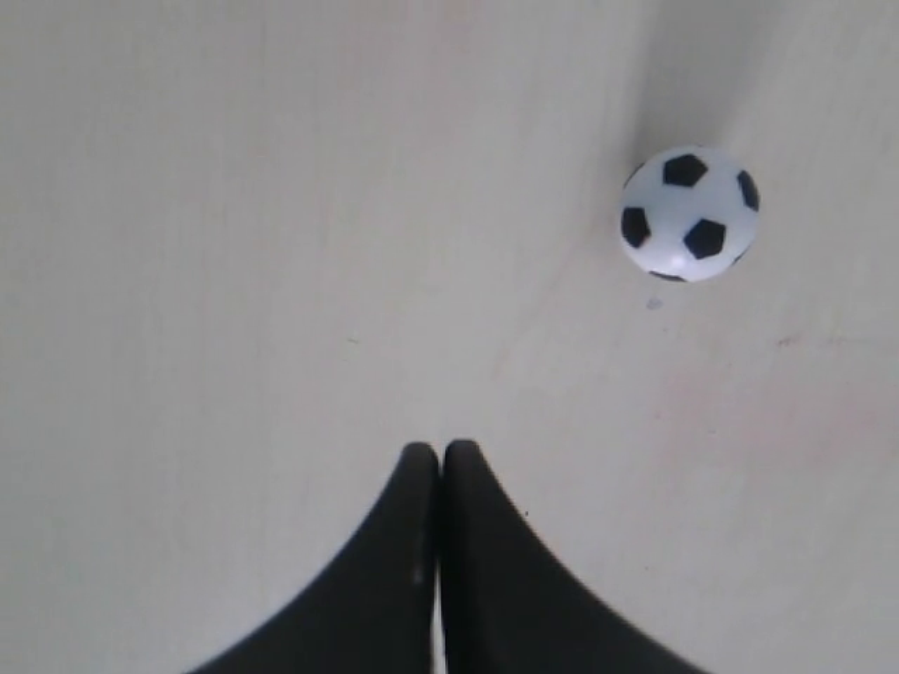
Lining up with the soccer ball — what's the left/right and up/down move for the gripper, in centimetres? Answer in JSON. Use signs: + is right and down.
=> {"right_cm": 5.9, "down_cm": -3.4}
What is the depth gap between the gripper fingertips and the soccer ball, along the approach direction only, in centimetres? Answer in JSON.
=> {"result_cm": 6.4}
